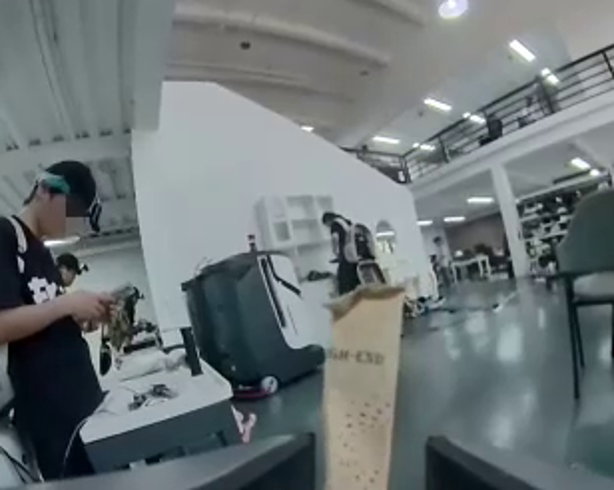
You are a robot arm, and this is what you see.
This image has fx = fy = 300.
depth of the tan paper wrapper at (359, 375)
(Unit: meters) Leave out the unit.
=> 0.129
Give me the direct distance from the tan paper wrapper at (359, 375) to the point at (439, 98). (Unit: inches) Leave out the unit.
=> 366.0
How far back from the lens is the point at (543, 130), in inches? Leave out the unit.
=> 170.2
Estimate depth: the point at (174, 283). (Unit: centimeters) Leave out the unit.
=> 260.5
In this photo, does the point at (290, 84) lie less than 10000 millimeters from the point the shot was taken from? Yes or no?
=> yes
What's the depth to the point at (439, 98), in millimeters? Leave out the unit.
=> 7590
